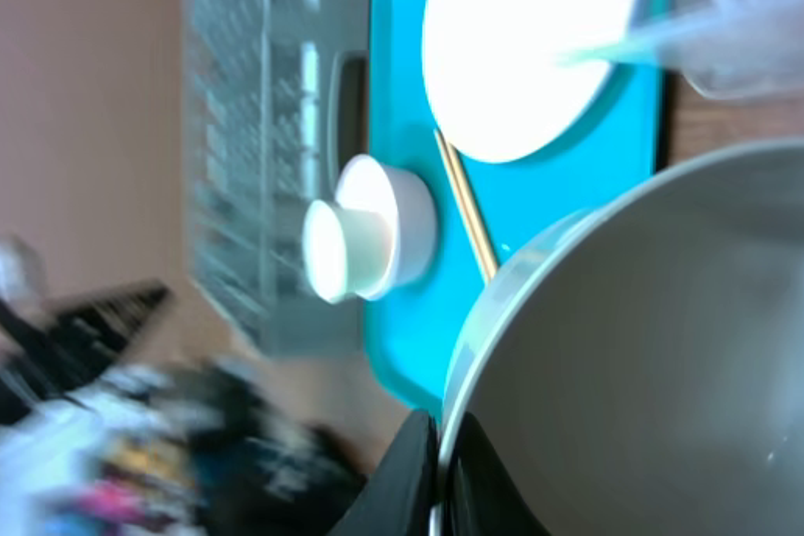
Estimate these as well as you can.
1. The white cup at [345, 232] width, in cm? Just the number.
6.6
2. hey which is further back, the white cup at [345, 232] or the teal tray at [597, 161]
white cup
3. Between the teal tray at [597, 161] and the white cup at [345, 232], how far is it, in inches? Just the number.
7.3
